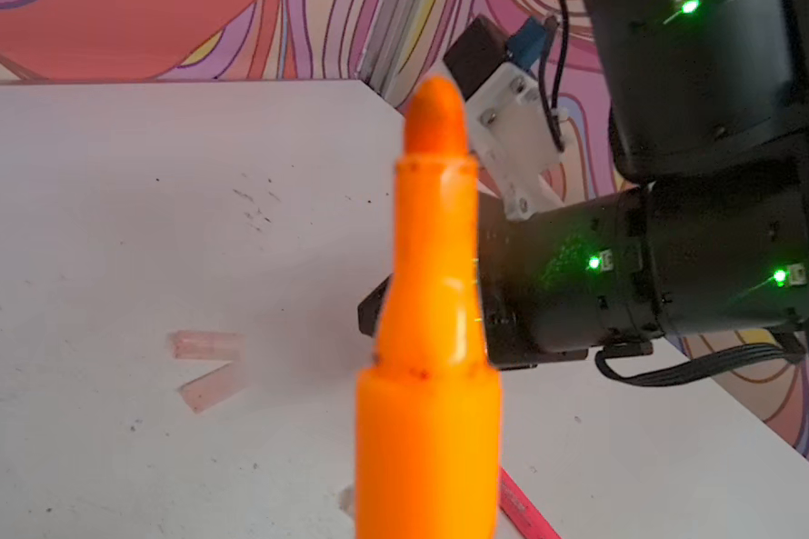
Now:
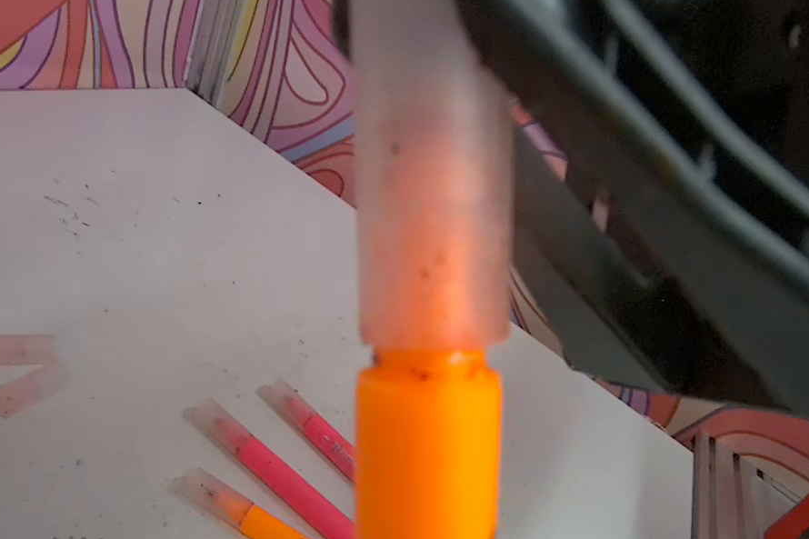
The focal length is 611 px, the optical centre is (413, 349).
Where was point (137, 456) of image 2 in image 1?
[306, 465]
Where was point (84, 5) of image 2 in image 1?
out of view
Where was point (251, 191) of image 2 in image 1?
hidden
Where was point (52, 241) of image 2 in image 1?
[237, 235]
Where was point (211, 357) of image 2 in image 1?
hidden
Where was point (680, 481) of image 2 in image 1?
out of view
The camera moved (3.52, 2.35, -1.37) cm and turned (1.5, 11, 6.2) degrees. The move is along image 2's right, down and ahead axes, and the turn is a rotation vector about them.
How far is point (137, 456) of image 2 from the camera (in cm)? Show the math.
Same point in image 1: (306, 465)
Lens distortion: small
With the camera's turn undone = (306, 465) rotated by (-1.5, -11, -6.2) degrees = (194, 506)
Disparity in x = 194 − 137 = 57 px
Pixels from centre = 194 − 413 = -219 px
Depth = (focal length × move right − pixels from centre × move ahead) / disparity = (611 × 3.52 − (-219) × (-1.37)) / 57 = (2150.72 − 300.03) / 57 = 1850.69 / 57 = 32.5 cm
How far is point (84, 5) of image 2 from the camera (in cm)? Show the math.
Same point in image 1: out of view, so can't triangulate
Depth by eye ≈ 61.1 cm
